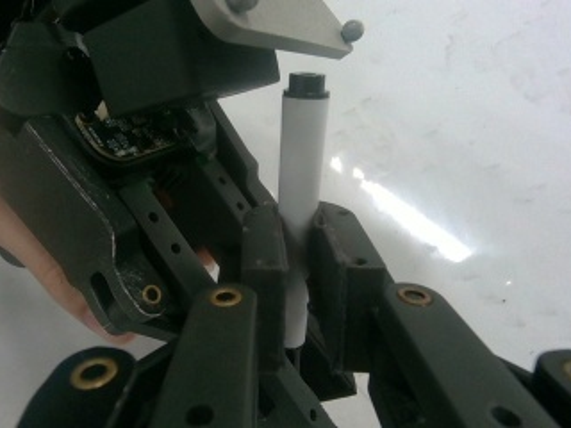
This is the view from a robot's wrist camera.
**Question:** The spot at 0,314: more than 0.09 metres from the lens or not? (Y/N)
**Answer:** Y

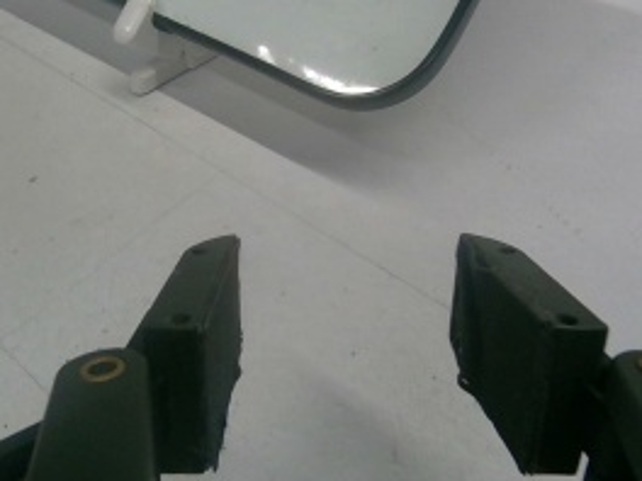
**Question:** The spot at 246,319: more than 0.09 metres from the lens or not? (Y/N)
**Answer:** Y

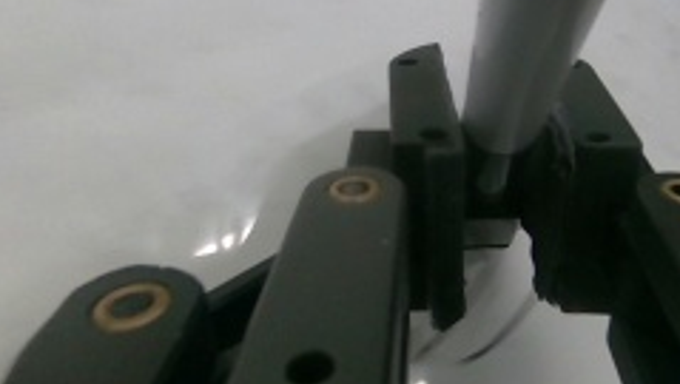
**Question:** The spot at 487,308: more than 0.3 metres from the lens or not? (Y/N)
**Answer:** N

